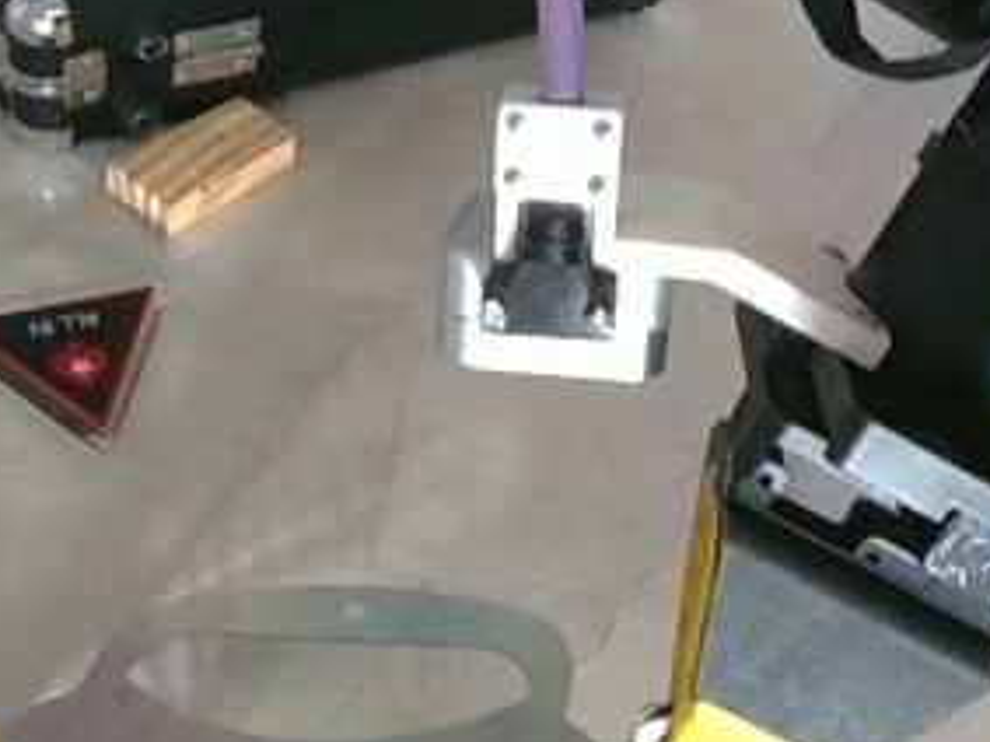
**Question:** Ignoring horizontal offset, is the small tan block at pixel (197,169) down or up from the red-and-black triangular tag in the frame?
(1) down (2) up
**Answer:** (2)

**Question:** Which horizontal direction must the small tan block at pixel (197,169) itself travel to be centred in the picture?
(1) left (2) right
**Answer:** (2)

